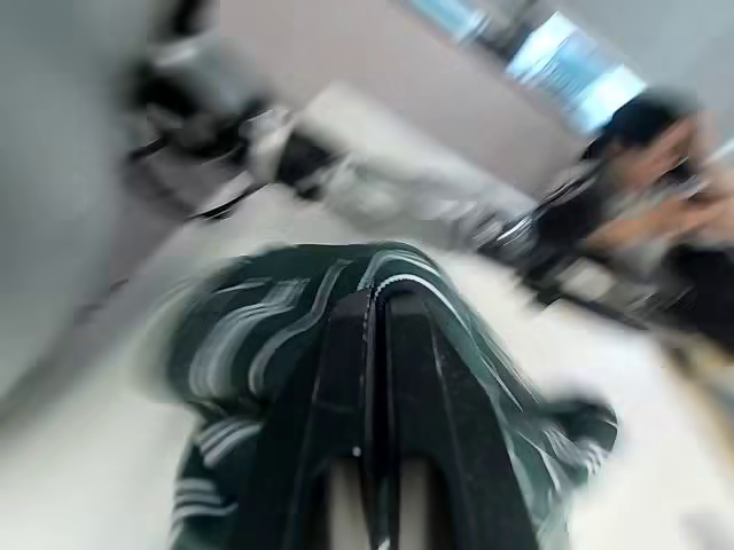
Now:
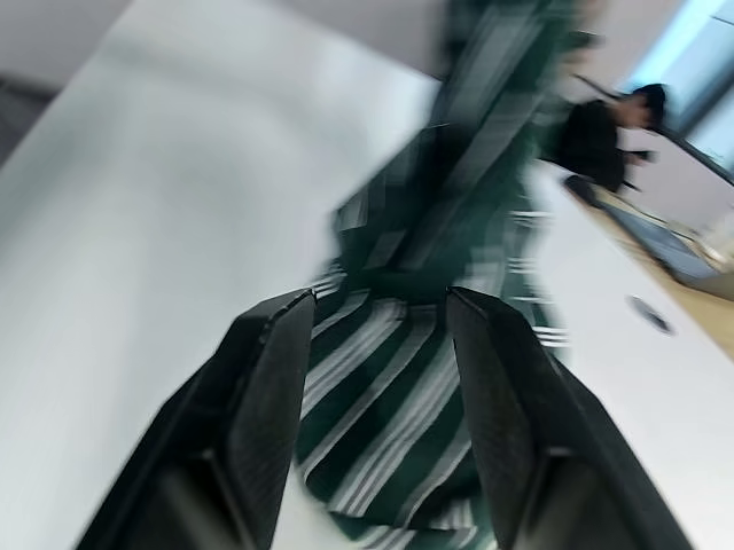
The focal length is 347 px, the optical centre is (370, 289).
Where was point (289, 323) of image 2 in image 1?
on the gripper
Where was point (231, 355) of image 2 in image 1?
on the gripper
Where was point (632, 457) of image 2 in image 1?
on the gripper
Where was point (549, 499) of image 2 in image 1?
on the gripper
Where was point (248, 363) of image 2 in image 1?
on the gripper
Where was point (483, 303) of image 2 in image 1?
on the gripper
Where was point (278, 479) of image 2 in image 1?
on the gripper
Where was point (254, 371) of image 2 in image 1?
on the gripper
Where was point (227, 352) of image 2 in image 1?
on the gripper
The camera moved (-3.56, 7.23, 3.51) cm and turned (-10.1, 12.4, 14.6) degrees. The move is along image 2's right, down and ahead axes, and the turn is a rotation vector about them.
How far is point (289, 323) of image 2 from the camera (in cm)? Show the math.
Match in image 1: it moves with the camera, so can't triangulate
Depth by eye ≈ 7.8 cm
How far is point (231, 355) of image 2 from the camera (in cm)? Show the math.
Match in image 1: it moves with the camera, so can't triangulate
Depth by eye ≈ 6.3 cm
